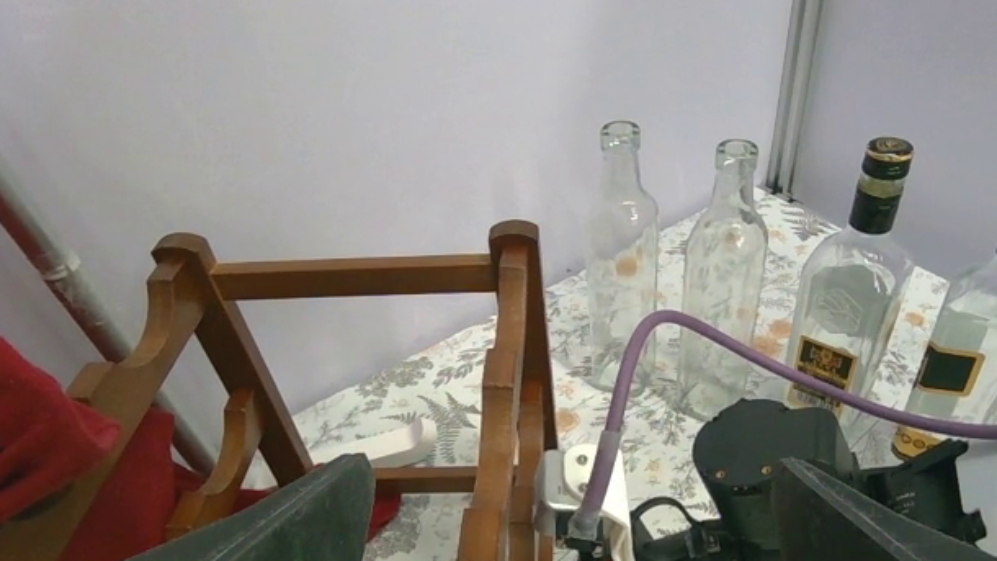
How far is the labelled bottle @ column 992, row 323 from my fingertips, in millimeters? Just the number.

417

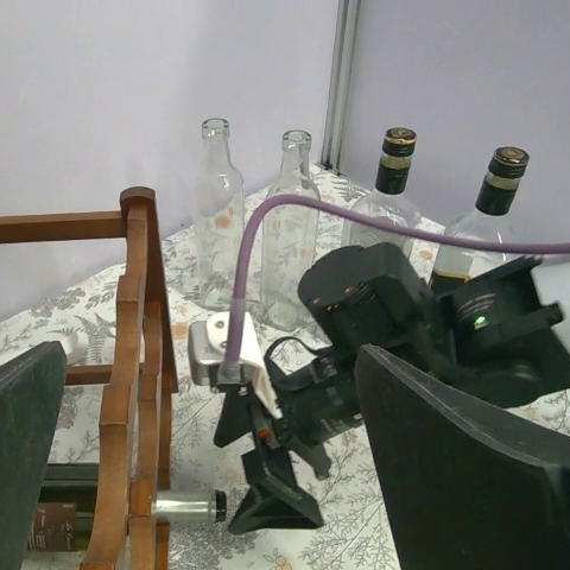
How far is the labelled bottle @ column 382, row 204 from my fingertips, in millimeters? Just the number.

404

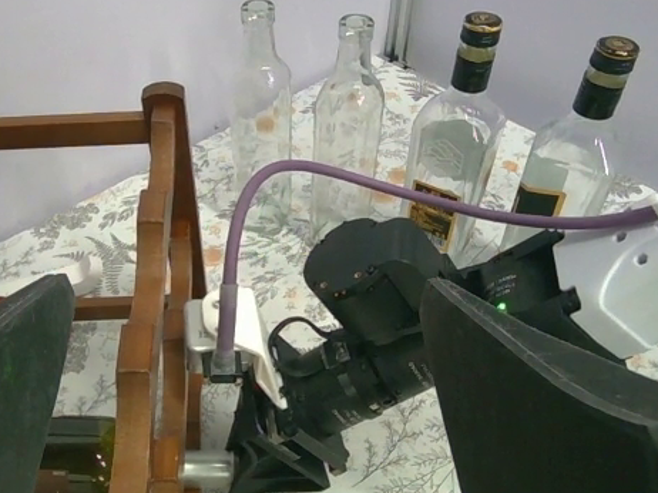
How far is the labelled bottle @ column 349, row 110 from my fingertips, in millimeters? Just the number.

421

